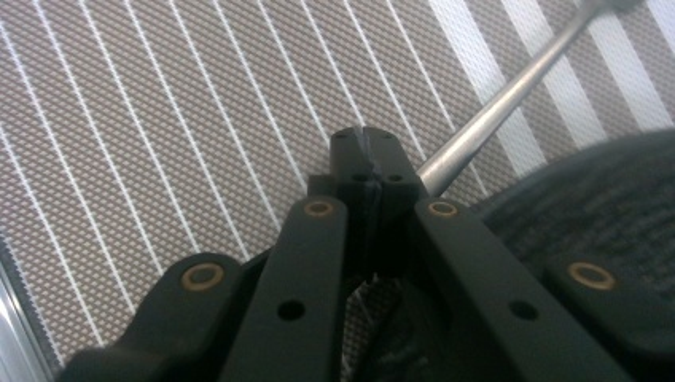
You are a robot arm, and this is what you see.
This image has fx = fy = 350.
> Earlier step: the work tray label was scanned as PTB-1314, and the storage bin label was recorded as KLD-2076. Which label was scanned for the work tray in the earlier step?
PTB-1314
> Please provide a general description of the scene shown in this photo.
The photo shows a black mechanical gripper with brass-coloured fittings above a grey-brown woven surface with white stripes. A slender silver metal object extends diagonally towards the upper right, and a dark, textured item lies on the right side. A shiny metallic edge is visible at the lower left.
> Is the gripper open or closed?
Closed, or nearly so
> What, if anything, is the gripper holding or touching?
The view does not clearly show whether the gripper is holding anything, although a slender silver metal object passes close to its fingertips.
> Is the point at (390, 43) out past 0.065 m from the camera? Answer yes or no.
yes
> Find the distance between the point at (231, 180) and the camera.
Around 0.106 m.
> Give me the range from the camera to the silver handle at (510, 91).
I'd say 0.112 m.
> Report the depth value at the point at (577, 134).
The camera is 0.113 m from the point at (577, 134).
